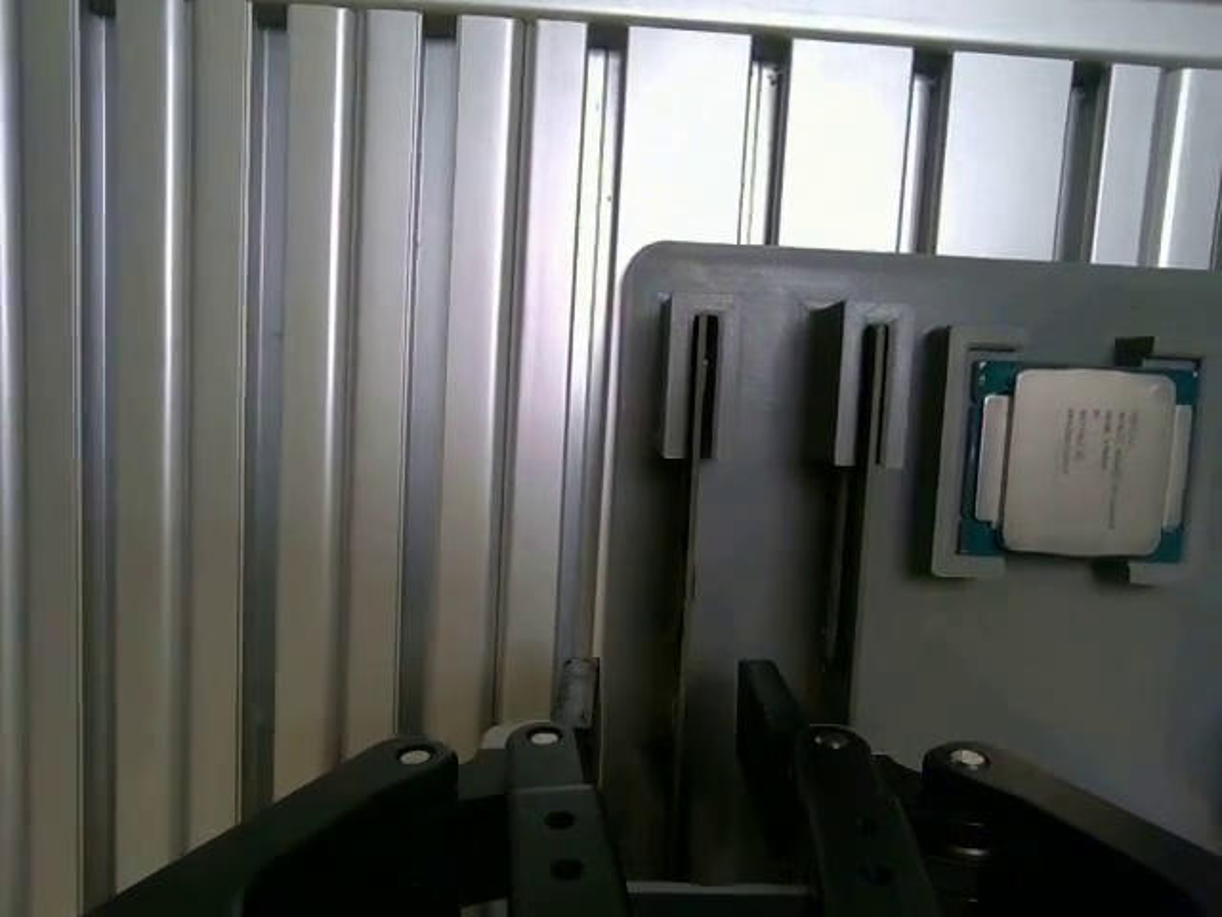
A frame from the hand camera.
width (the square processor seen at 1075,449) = 51 mm
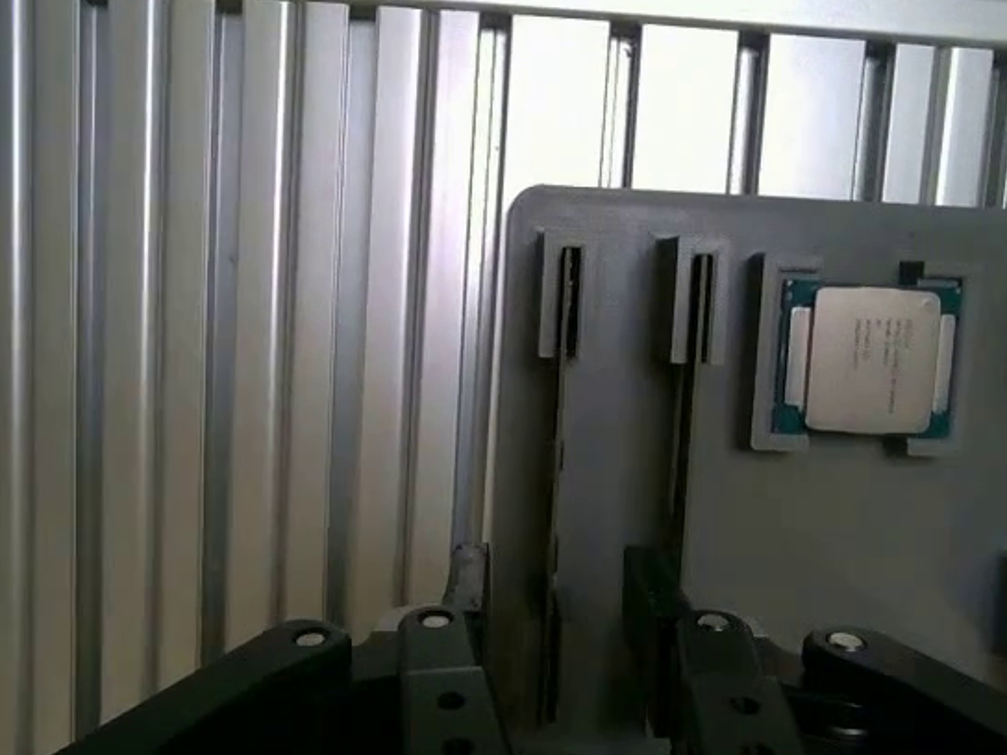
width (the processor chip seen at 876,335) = 38 mm
